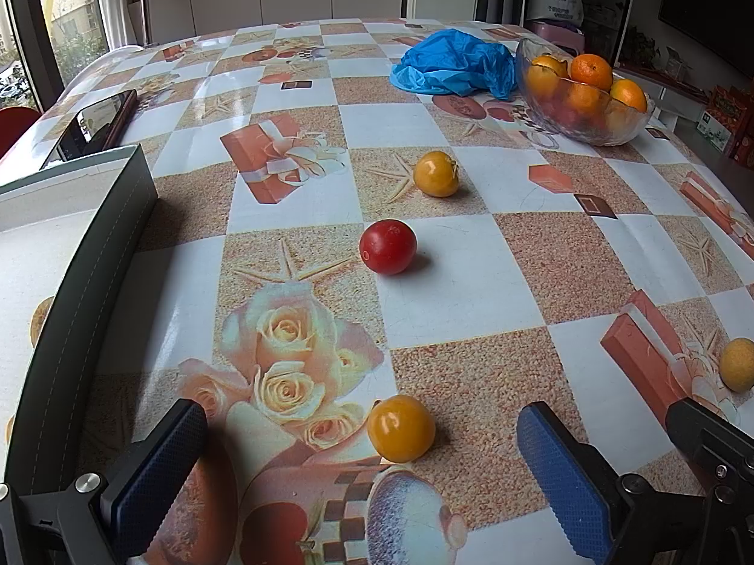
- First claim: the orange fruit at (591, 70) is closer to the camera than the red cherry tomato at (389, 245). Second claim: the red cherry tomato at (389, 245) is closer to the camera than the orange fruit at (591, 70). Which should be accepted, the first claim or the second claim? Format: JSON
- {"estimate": "the second claim"}
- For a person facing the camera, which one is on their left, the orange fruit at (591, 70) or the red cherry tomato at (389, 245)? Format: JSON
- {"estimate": "the orange fruit"}
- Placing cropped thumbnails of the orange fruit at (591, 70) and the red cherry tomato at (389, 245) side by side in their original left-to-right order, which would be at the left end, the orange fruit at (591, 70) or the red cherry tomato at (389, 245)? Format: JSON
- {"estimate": "the red cherry tomato"}
